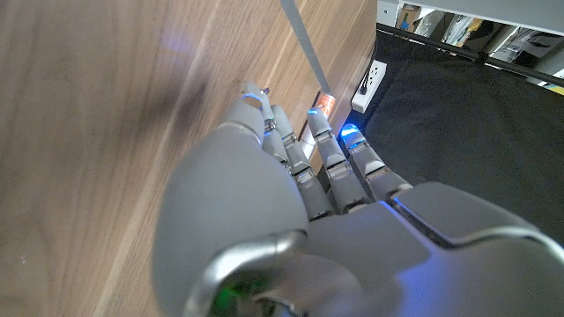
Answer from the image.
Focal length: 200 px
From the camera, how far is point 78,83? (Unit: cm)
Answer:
12 centimetres
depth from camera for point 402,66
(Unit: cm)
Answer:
74 centimetres
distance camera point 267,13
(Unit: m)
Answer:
0.21 metres
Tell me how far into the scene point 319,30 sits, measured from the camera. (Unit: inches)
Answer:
12 inches
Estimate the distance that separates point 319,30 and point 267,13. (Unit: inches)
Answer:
5 inches
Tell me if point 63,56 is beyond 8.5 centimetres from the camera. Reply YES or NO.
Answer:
YES
